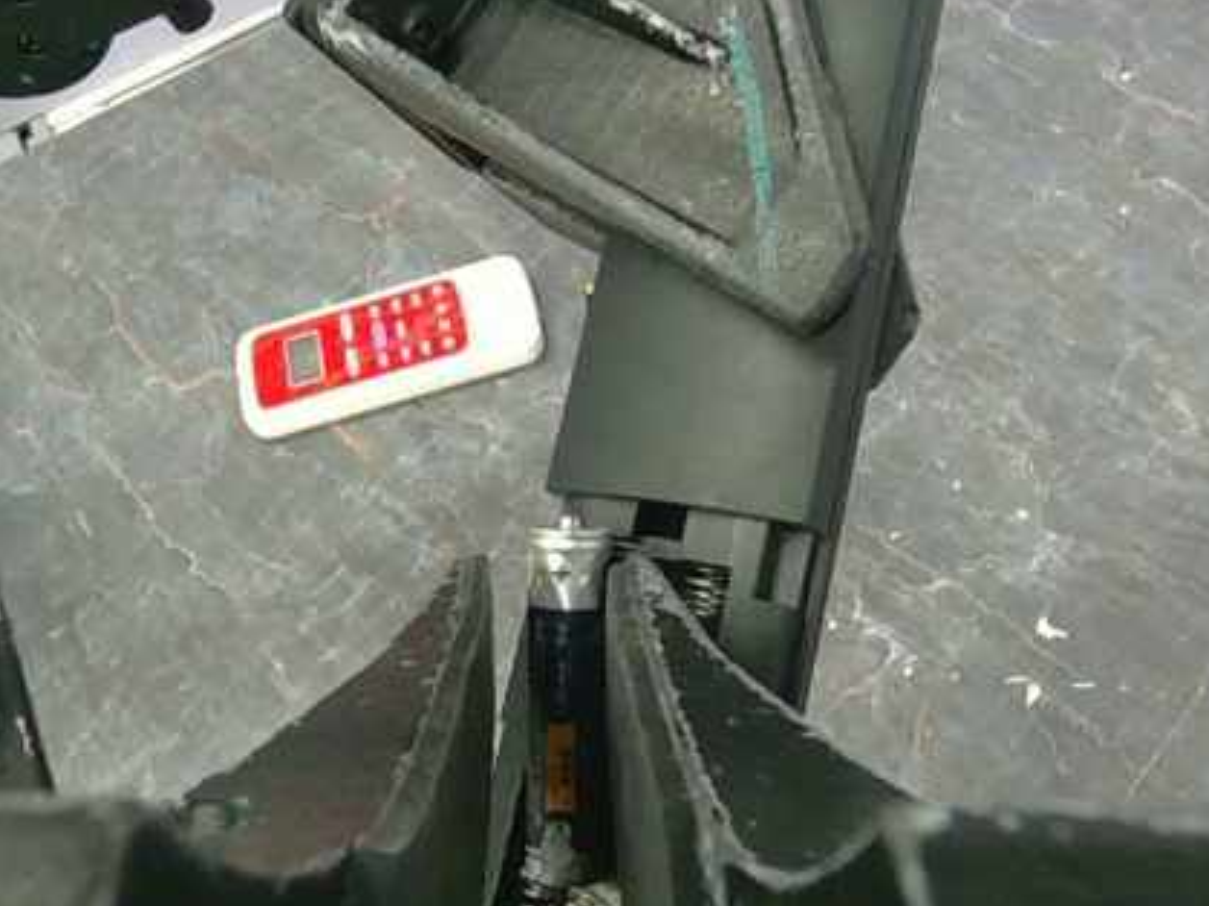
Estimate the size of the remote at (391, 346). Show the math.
True size ≈ 13.3 cm
Opposite edges: (241, 392), (534, 304)
Size in pixels = √((534 - 241)² + (392 - 304)²) = 306 px
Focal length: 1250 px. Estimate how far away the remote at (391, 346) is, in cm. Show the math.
Distance from the camera = focal length × true size / size in pixels = 1250 × 13.3 / 306 = 54.3 cm
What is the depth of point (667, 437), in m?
0.151
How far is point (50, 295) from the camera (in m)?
0.616
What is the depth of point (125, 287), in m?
0.611
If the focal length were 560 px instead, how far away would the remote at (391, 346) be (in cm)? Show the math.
Distance from the camera = focal length × true size / size in pixels = 560 × 13.3 / 306 = 24.3 cm
